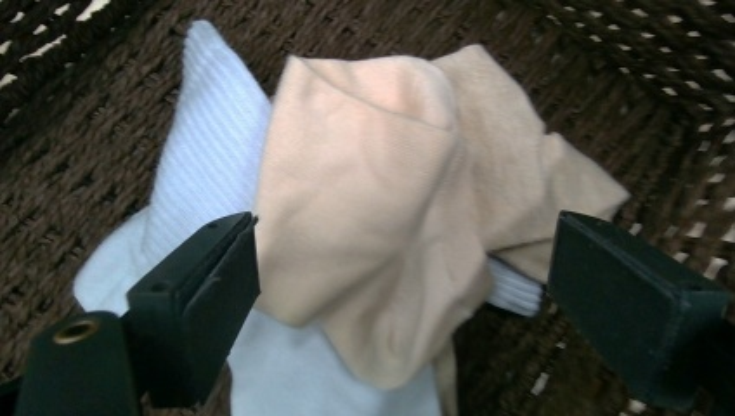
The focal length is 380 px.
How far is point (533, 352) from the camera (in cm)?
16.6
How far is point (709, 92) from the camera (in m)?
0.165
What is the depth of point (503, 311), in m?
0.166
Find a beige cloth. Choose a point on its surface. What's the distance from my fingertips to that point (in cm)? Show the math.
Where the fingertips would meet: pixel (399, 233), depth: about 11.4 cm
Beige cloth: pixel (420, 177), depth: about 12.3 cm
Forward = object depth - fingertip depth = 12.3 - 11.4 = 0.9 cm
Right of the fingertips: about 0.8 cm
Down from the fingertips: about -1.7 cm
Straight-line distance = sqrt(forward^2 + right^2 + down^2) = sqrt(0.9^2 + 0.8^2 + (-1.7)^2) = 2.1 cm
